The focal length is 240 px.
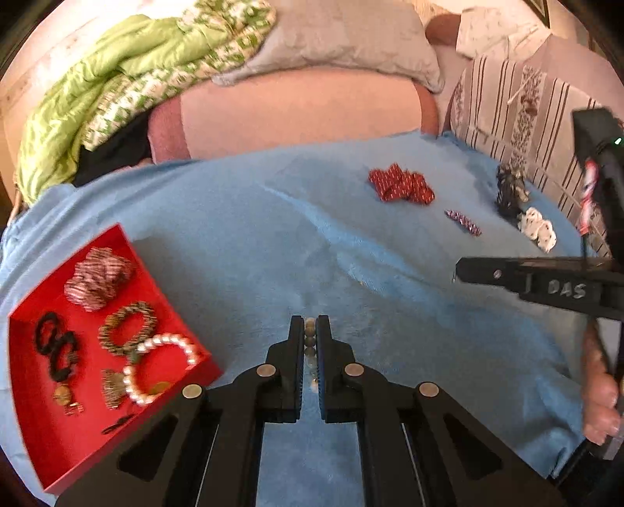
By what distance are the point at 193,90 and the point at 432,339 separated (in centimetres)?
61.4

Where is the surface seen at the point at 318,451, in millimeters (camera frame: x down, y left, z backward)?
(123, -5, -119)

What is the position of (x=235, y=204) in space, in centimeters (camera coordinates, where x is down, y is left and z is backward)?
(-7.8, 10.3, -31.3)

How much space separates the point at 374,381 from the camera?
70mm

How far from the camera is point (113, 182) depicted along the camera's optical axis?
0.35 metres

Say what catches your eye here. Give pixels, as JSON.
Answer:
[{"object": "pearl bracelet", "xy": [155, 367]}, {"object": "pale bead bracelet", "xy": [309, 339]}]

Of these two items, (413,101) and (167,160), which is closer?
(167,160)

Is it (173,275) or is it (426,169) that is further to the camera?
(426,169)

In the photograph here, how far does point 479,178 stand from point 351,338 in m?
0.47

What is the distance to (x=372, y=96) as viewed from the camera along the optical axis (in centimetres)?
49.9

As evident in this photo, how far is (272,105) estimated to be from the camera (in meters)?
0.45

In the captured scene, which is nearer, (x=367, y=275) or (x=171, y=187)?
(x=367, y=275)

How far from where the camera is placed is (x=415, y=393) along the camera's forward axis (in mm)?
63

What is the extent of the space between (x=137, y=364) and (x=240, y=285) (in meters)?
0.12

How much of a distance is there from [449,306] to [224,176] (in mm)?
385

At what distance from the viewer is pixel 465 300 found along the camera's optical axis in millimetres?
201

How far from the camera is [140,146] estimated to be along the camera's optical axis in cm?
43.5

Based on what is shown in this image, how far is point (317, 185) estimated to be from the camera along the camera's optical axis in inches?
13.72
